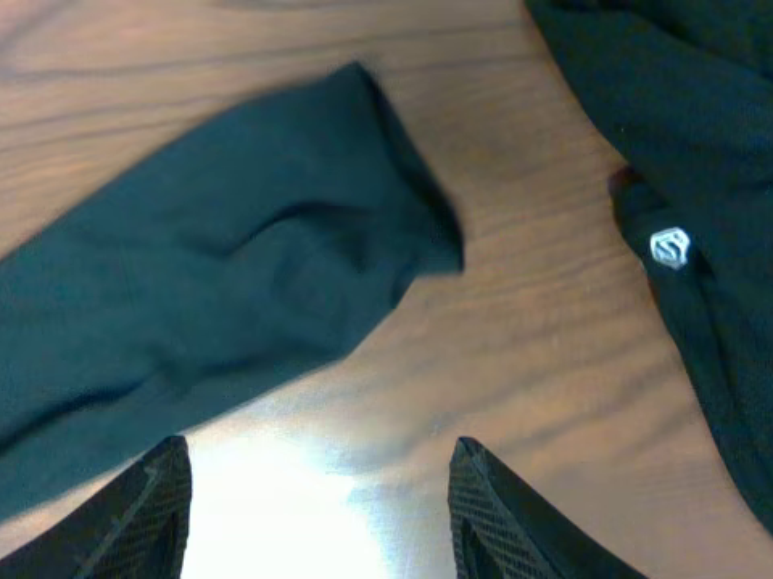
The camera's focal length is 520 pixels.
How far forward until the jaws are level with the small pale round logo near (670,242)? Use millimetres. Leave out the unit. 139
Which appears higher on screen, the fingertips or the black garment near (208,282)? the black garment near (208,282)
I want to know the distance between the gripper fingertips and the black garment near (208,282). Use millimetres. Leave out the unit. 174
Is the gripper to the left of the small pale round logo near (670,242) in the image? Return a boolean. true
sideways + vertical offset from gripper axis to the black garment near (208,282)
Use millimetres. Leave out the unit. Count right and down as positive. (-56, 33)
